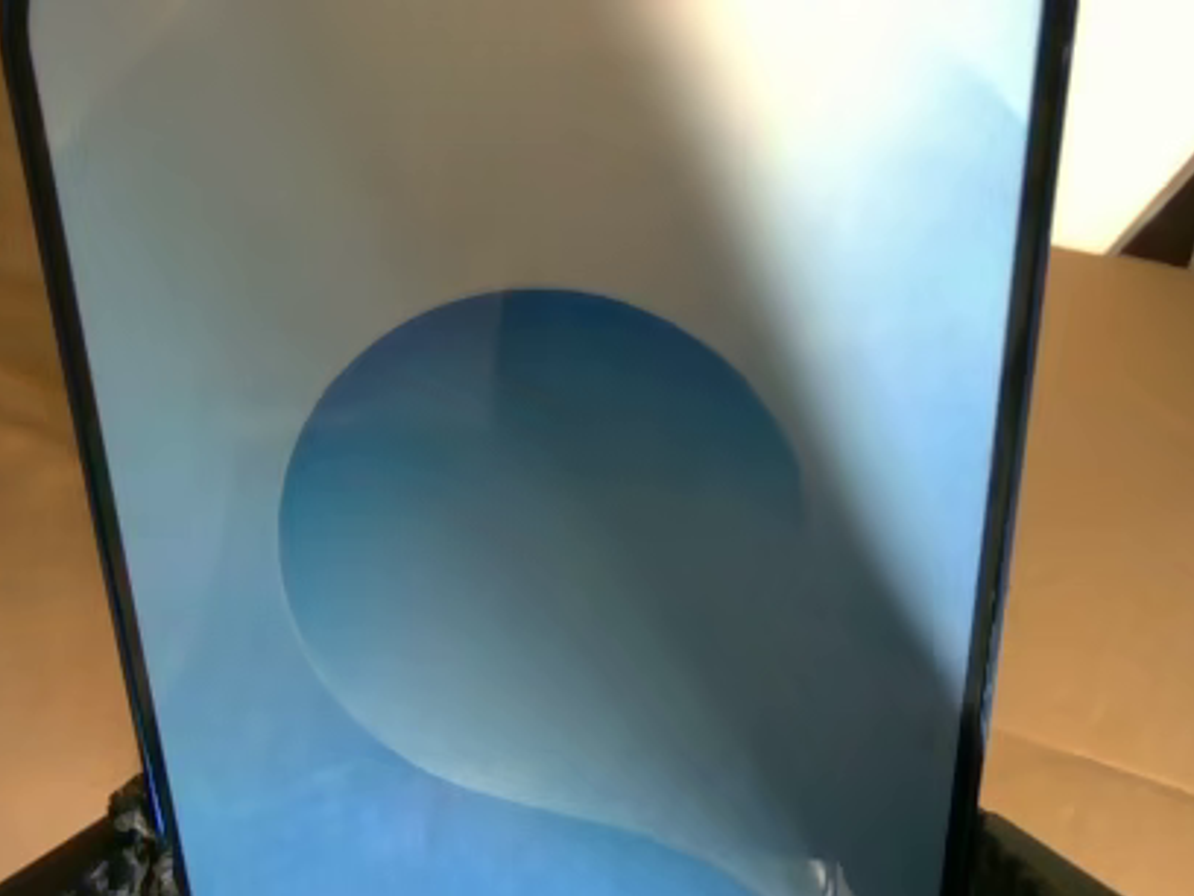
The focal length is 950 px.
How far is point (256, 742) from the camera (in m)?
0.09
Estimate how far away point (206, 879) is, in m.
0.09
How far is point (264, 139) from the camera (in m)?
0.07
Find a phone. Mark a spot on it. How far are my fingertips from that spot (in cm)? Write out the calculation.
Where the fingertips would meet: pixel (556, 864), depth ~ 9.5 cm
Phone: pixel (542, 282), depth ~ 7.4 cm
Ahead = object depth - fingertip depth = 7.4 - 9.5 = -2.1 cm
Right of the fingertips ~ -0.1 cm
Down from the fingertips ~ -5.3 cm
Total distance = sqrt(ahead**2 + right**2 + down**2) = sqrt((-2.1)**2 + (-0.1)**2 + (-5.3)**2) = 5.7 cm
